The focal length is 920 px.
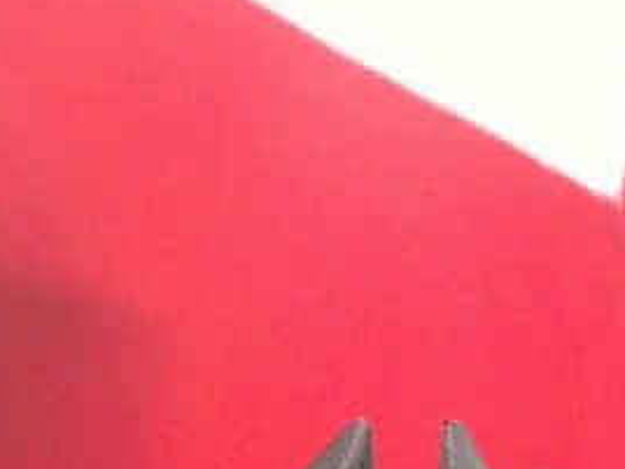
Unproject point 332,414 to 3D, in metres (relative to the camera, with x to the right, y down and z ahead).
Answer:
(0.008, 0.069, 0.348)

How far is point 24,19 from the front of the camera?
0.902 feet

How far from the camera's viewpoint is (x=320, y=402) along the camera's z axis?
0.344 m

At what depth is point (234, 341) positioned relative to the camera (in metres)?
0.321

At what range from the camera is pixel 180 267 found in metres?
0.307

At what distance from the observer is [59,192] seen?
0.283m

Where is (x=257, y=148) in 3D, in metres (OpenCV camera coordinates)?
(-0.018, -0.028, 0.321)

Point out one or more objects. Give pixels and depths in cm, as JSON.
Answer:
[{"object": "red cloth", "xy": [43, 234], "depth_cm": 28.1}]

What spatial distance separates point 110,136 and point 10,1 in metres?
0.045

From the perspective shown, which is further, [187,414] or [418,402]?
[418,402]

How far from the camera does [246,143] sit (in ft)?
1.044

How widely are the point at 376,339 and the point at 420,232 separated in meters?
0.047

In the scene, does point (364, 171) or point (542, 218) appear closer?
point (364, 171)

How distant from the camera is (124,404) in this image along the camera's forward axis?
29.9 centimetres

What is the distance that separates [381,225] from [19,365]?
0.463 feet

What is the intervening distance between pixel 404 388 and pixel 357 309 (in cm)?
4.3

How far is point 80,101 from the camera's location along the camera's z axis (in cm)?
28.5

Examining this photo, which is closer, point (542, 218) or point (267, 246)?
point (267, 246)
